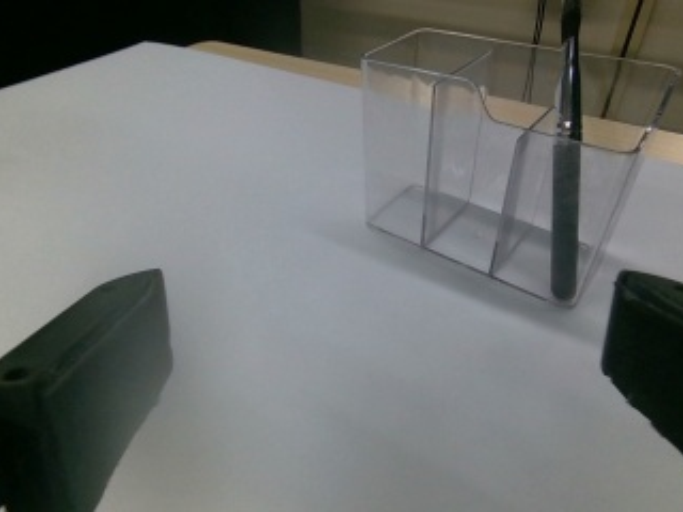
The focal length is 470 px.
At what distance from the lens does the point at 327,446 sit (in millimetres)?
177

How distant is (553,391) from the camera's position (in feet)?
0.623

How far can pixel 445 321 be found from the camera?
22.2 centimetres

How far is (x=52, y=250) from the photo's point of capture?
0.918 ft

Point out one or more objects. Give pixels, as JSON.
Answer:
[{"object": "clear holder", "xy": [506, 169]}]

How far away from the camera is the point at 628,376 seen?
82mm

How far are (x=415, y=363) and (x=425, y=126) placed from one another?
10.9 cm

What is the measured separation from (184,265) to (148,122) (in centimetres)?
21.4

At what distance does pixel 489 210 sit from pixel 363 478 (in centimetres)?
13.0

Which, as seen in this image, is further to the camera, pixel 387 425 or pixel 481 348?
pixel 481 348

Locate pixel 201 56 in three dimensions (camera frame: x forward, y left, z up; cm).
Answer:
(55.4, 16.7, 23.9)

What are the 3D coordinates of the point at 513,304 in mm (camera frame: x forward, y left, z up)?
(228, -85, -24)

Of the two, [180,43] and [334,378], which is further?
[180,43]

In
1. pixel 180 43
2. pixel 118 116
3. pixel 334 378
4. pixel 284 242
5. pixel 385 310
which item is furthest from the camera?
pixel 180 43

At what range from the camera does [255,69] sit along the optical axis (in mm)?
510

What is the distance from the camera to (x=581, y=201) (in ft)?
0.616

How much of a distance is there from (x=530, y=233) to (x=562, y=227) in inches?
0.61

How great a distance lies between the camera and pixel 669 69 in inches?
7.50
